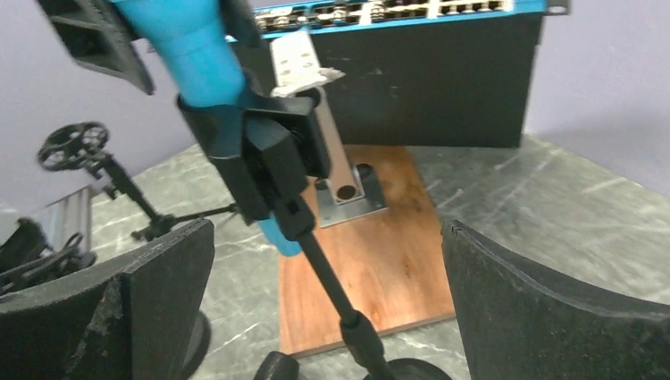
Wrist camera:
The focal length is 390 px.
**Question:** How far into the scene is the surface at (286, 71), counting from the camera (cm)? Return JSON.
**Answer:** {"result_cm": 35.4}

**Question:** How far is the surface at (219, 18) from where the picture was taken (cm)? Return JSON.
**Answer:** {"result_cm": 18.2}

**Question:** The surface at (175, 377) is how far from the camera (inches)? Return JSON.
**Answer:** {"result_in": 4.7}

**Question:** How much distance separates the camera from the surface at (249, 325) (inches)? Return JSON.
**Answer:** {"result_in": 19.2}

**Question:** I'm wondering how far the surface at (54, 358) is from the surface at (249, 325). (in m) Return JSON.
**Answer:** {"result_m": 0.443}

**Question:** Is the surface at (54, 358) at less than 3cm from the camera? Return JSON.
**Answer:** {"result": false}

